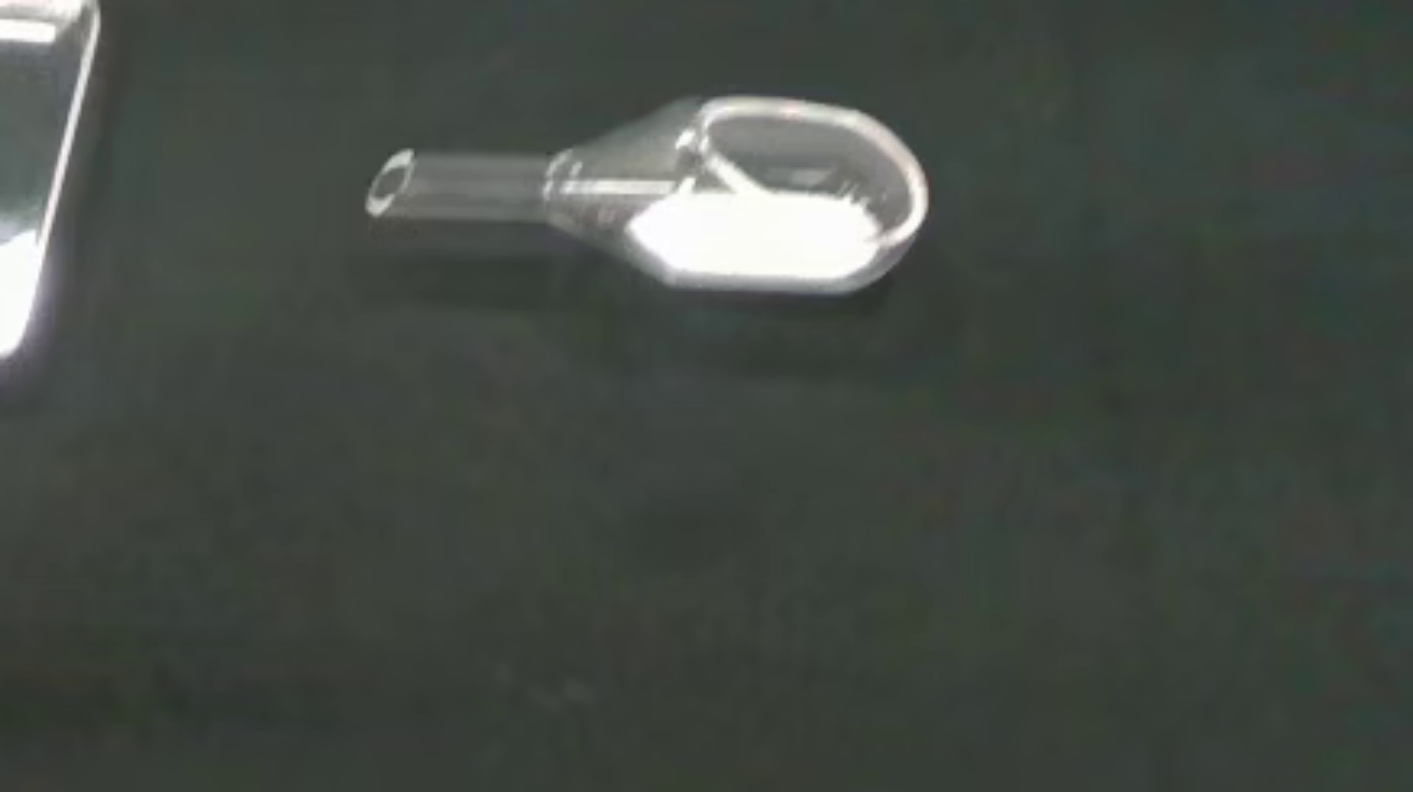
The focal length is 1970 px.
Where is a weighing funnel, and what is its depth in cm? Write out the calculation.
Pixel: (696, 208)
Endpoints: (378, 171), (927, 205)
Span in pixels = √((927 − 378)² + (205 − 171)²) = 550 px
Real span ≈ 10.8 cm
Distance = focal length × real span / span in pixels = 1970 × 10.8 / 550 = 38.7 cm
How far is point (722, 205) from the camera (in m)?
0.377
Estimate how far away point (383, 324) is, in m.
0.383
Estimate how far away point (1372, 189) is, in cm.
40.0
